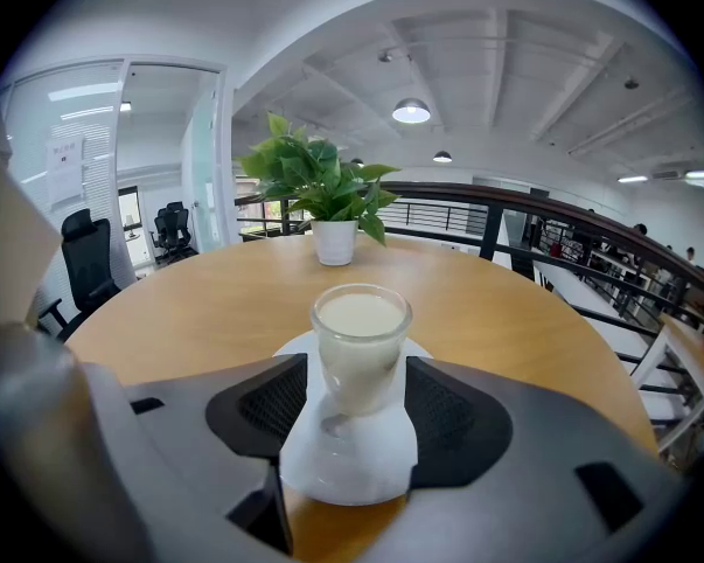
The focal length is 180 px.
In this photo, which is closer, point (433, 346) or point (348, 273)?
point (433, 346)

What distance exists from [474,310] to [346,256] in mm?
261

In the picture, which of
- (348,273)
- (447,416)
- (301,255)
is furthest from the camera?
(301,255)

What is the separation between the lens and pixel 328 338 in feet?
0.24

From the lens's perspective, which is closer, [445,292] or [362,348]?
[362,348]

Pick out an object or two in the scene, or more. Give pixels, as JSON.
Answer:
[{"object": "curved black railing", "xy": [546, 213]}]

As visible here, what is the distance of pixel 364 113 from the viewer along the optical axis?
137.97 inches

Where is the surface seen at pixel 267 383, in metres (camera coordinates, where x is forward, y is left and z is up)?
(0.060, 0.033, -0.040)

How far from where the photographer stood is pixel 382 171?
287mm

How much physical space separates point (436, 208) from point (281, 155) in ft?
21.21

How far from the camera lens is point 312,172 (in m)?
0.29

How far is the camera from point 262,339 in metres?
0.17

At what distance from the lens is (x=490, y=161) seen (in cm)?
387.6

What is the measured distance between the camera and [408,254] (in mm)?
479

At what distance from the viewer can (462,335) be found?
0.18m

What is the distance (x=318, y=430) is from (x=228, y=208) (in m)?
2.01

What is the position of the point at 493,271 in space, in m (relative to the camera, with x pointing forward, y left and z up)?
(0.374, -0.358, 0.023)

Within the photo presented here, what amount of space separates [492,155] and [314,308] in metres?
6.82
